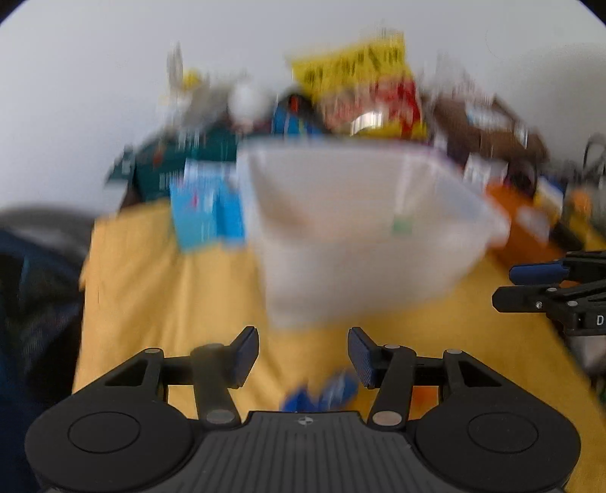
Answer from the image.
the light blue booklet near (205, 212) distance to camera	13.1 inches
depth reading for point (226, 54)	17.9 inches
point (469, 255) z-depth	10.5 inches
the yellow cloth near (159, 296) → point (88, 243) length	23.5 inches
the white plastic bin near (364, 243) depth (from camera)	7.8 inches
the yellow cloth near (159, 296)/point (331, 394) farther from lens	the yellow cloth near (159, 296)
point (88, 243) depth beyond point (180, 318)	14.5 inches
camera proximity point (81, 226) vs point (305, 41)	point (305, 41)
